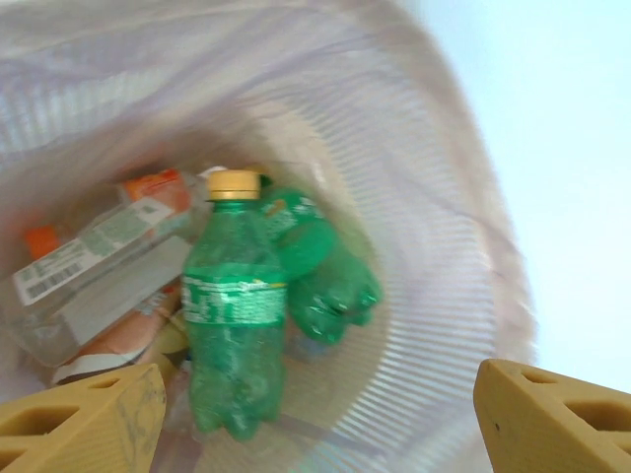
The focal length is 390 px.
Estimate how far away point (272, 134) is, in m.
0.28
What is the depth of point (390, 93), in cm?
20.5
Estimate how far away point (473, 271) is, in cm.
22.9
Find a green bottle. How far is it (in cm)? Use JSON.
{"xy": [333, 290], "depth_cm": 24.2}
